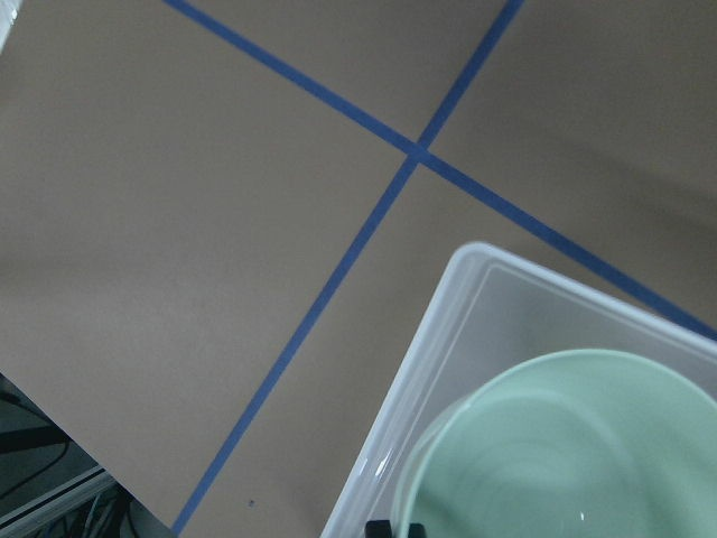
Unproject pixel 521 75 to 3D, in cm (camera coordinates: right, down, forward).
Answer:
(10.9, -13.2, 35.0)

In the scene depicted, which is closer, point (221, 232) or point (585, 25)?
point (585, 25)

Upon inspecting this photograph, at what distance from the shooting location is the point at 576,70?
0.339 metres

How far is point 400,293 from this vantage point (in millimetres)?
385

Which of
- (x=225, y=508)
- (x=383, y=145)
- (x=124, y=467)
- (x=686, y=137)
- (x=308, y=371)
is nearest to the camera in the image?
(x=686, y=137)

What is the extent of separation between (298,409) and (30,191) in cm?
33.0

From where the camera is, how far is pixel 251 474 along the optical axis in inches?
17.15

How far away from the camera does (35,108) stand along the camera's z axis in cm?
48.2

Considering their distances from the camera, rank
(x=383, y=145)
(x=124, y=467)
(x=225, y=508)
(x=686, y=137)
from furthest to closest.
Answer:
(x=124, y=467) → (x=225, y=508) → (x=383, y=145) → (x=686, y=137)

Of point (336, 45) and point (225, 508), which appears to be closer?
point (336, 45)

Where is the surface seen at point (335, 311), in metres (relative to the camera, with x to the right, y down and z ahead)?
(-0.018, 0.030, 0.403)

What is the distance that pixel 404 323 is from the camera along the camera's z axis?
15.19 inches

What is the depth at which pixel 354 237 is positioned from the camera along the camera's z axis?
0.394m

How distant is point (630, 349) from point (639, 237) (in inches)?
2.86

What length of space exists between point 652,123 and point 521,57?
94mm

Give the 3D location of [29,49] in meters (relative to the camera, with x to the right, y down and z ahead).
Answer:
(-0.304, -0.205, 0.478)

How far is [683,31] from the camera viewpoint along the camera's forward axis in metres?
0.319

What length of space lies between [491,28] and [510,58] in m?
0.025

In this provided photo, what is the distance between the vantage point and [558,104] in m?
0.344

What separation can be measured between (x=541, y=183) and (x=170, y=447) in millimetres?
376

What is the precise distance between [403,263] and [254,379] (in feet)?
0.519

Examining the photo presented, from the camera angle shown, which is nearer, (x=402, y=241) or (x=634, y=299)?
(x=634, y=299)

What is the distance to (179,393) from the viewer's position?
45.3 centimetres
